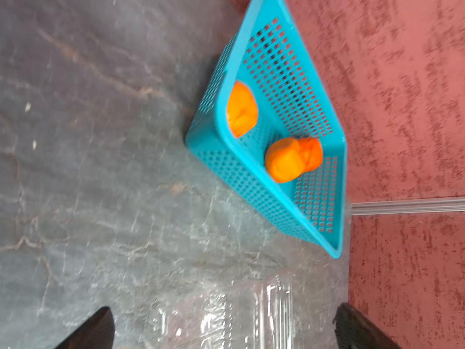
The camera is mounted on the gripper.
The end effector points straight at the frontmost orange at (242, 112) after shifting 2 cm right and 3 cm up.
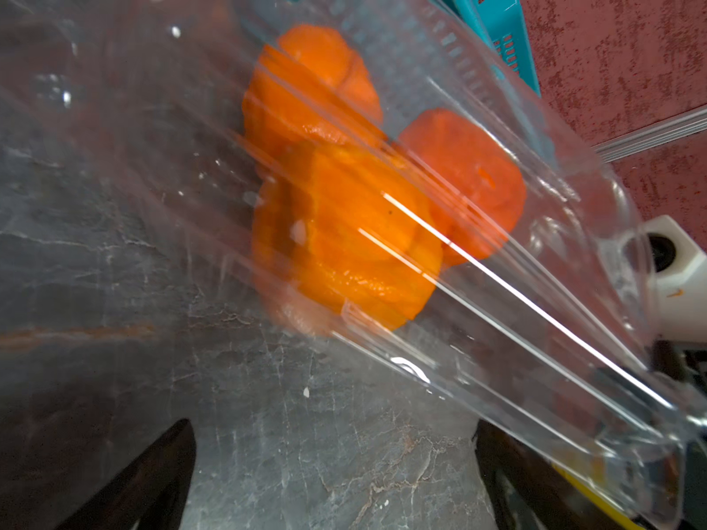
The end effector points straight at the frontmost orange at (326, 76) after shifting 0 cm left and 10 cm up.
